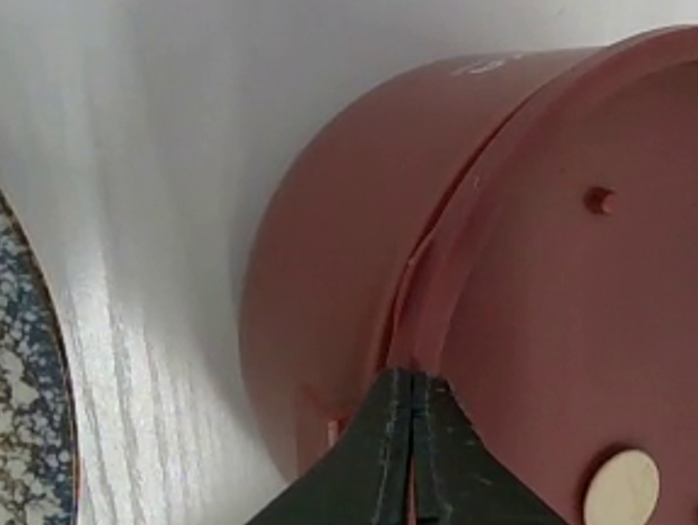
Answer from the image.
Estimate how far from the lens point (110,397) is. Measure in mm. 243
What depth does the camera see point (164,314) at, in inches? 9.7
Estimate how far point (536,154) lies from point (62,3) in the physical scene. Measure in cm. 12.6
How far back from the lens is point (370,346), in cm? 16.0
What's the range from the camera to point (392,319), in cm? 15.5
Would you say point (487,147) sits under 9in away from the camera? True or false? true
